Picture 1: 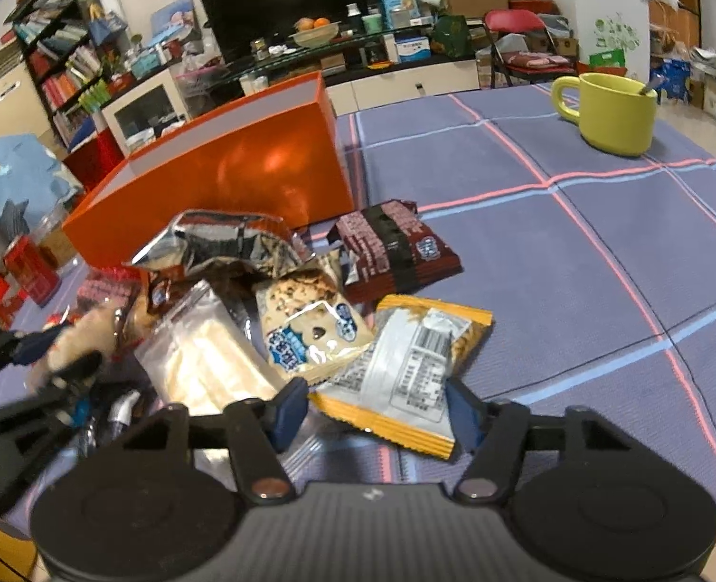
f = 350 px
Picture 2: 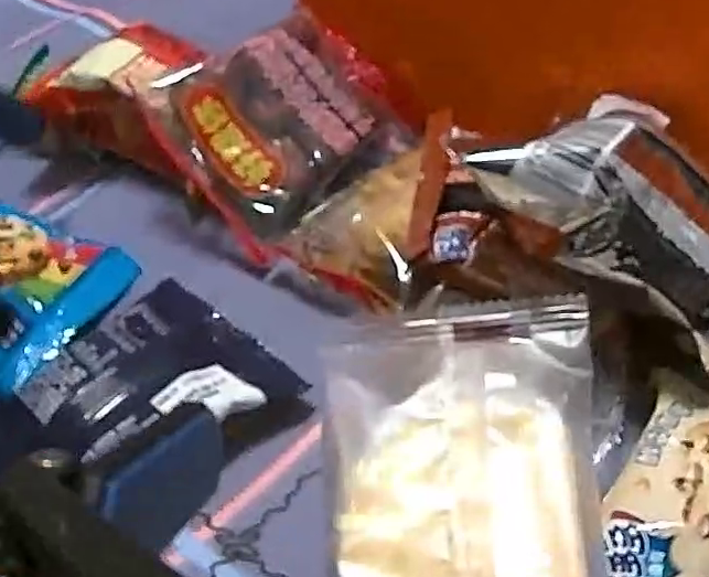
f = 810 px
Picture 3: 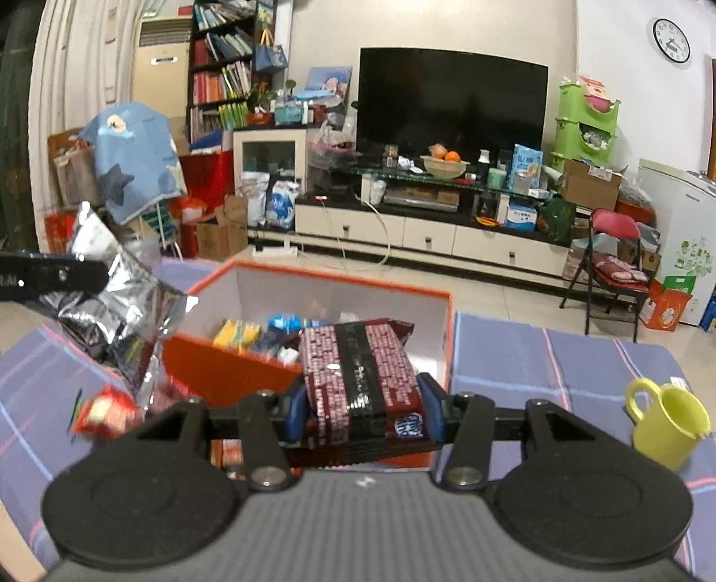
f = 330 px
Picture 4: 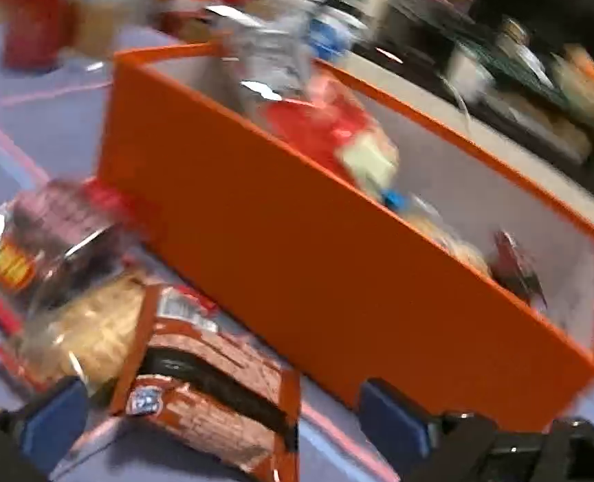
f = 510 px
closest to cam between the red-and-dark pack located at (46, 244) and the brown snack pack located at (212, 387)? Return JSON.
{"result": "brown snack pack"}
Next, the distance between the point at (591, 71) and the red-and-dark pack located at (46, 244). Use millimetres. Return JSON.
{"result_mm": 1618}
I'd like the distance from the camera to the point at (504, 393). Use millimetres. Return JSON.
{"result_mm": 194}
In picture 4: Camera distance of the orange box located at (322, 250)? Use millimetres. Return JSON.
{"result_mm": 219}
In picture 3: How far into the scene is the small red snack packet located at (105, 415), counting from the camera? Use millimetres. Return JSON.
{"result_mm": 237}
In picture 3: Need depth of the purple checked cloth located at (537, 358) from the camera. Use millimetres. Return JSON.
{"result_mm": 432}
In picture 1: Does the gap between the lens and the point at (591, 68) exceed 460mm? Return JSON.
{"result": true}
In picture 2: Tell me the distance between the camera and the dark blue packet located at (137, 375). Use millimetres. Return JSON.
{"result_mm": 231}
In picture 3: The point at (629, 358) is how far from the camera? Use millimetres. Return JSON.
{"result_mm": 425}
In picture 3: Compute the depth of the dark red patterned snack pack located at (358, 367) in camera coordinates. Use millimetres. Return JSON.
{"result_mm": 128}
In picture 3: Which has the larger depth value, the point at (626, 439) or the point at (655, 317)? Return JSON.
{"result": "point at (655, 317)"}
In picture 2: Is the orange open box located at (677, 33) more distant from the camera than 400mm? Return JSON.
{"result": false}
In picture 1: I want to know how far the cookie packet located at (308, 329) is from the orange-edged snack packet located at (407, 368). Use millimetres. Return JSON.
{"result_mm": 78}
